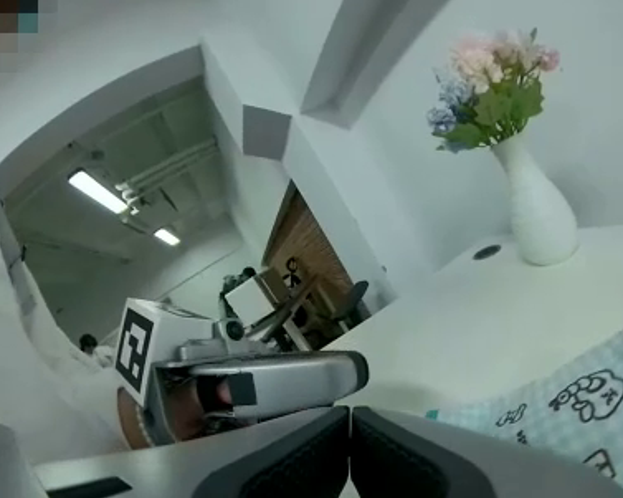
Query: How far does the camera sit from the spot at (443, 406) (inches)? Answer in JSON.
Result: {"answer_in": 7.8}
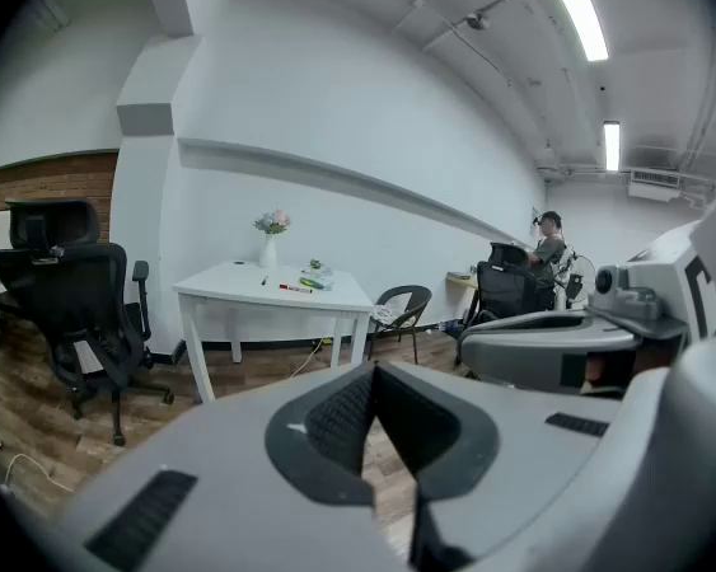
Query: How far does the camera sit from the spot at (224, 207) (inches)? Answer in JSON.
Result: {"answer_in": 41.5}
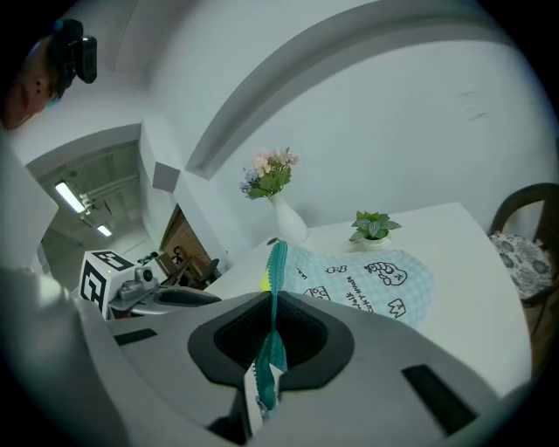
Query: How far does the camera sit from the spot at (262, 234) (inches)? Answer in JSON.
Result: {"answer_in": 36.7}
